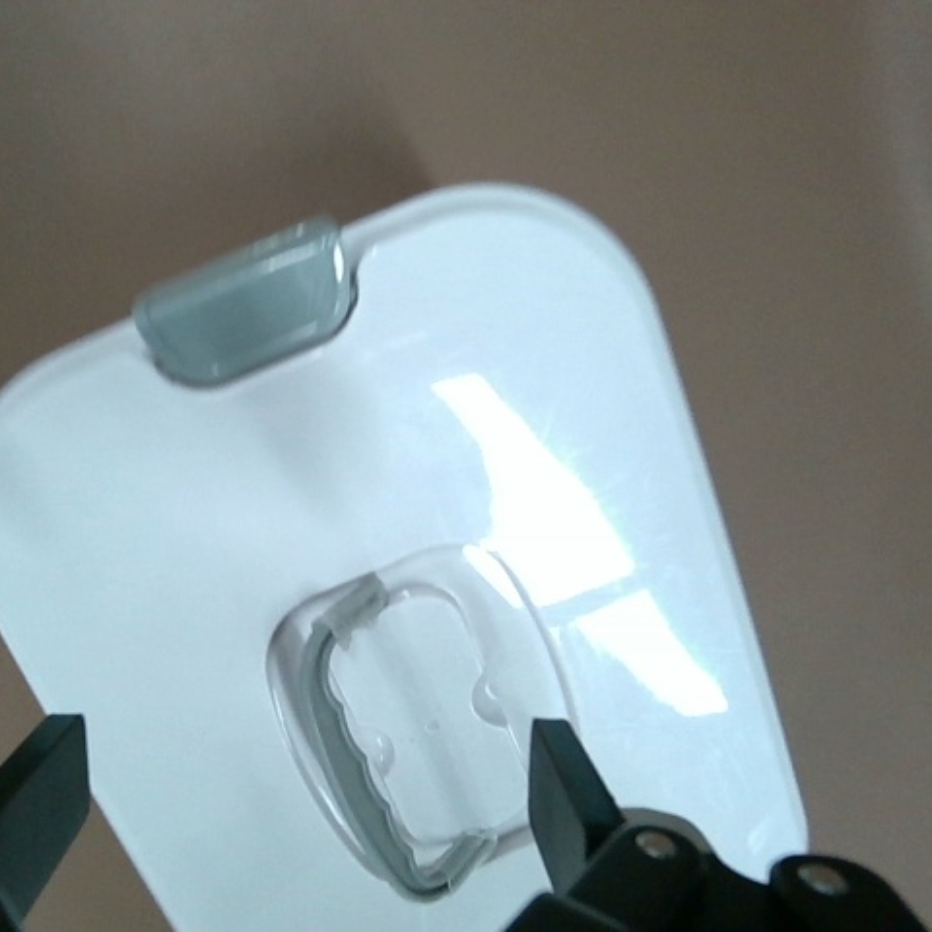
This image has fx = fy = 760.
Pushing a blind up over this picture from the bottom, which disappears first: the handle or the lid?
the handle

The lid never gets reached by a sideways scan starting at the image centre if the scan goes which way, left or right?
right

If this photo were rotated 180 degrees, would the lid end up right of centre?
yes

